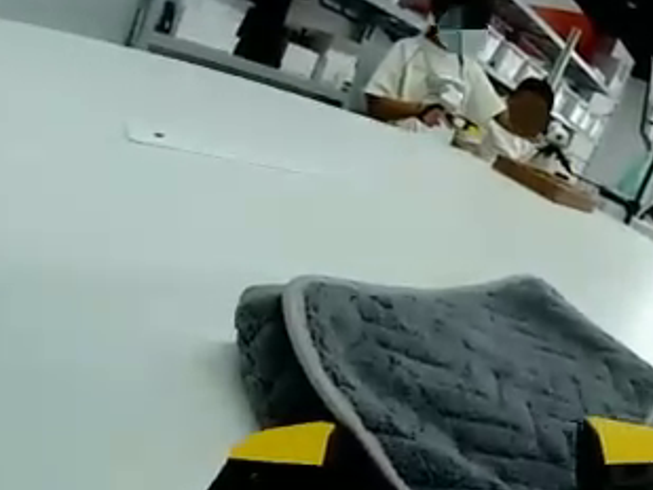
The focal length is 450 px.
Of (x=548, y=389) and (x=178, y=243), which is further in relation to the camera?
(x=178, y=243)

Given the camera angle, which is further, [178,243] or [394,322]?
[178,243]

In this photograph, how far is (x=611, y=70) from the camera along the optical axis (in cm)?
391.1

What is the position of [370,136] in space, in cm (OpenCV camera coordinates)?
(8.2, -21.2, 85.7)

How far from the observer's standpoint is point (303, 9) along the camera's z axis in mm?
2554

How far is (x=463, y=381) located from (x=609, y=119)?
5912mm

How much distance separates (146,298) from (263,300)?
5.7 centimetres

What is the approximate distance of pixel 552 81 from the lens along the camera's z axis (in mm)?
3129

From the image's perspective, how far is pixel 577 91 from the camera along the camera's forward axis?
3.888 metres

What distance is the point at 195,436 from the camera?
123 mm

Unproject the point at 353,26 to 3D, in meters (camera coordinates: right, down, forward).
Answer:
(0.116, -1.447, 2.746)

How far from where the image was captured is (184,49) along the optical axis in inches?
72.67

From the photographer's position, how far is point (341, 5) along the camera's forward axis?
2.617 meters

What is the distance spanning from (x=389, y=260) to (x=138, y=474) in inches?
9.02

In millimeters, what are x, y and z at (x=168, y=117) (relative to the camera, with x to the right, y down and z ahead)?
(-170, -126, 432)

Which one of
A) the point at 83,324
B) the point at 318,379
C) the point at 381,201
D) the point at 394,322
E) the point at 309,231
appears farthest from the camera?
the point at 381,201

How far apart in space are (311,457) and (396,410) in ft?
0.147

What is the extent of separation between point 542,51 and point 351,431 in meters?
4.195

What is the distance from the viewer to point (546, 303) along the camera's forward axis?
0.254 m

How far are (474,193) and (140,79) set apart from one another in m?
0.556

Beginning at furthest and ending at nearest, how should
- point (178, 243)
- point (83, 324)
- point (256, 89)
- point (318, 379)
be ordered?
point (256, 89)
point (178, 243)
point (83, 324)
point (318, 379)

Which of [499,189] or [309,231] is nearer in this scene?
[309,231]

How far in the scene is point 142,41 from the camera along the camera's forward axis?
1729mm
